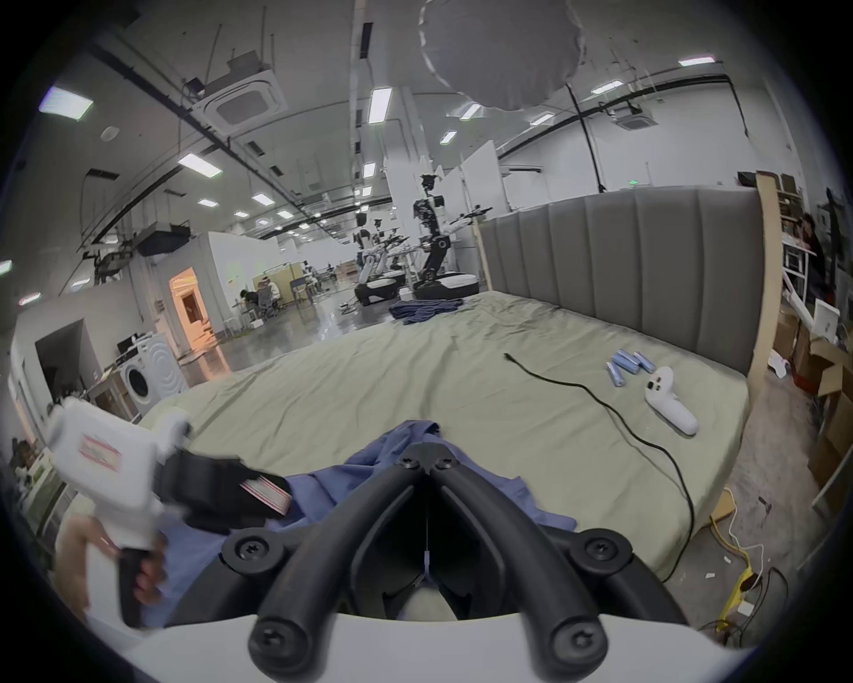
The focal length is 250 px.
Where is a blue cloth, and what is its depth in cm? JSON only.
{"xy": [413, 311], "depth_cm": 107.9}
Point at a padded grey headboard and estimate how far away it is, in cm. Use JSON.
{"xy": [632, 247], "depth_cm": 43.5}
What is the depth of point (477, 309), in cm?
94.9
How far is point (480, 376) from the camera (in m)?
0.510
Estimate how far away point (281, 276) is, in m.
6.193
